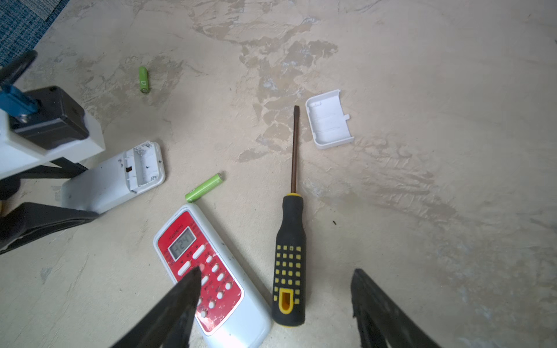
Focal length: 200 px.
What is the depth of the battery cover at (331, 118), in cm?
20.0
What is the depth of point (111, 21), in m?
0.380
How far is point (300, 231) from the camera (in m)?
0.163
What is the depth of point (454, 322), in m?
0.139
